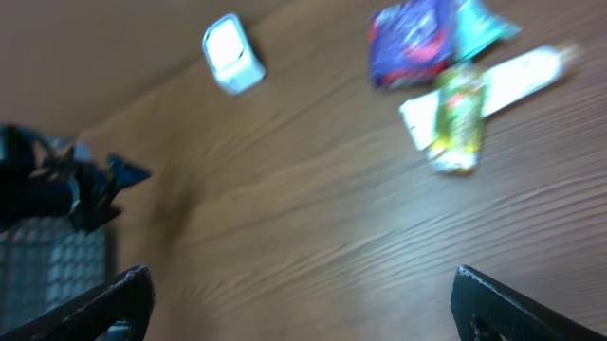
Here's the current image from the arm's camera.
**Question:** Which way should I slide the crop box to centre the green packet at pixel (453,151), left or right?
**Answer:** right

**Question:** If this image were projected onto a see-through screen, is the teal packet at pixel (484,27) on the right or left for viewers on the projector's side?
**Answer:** right

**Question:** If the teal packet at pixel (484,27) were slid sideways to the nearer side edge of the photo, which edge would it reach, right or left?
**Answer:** right

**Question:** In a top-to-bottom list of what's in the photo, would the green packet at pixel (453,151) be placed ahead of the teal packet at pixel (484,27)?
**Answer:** no

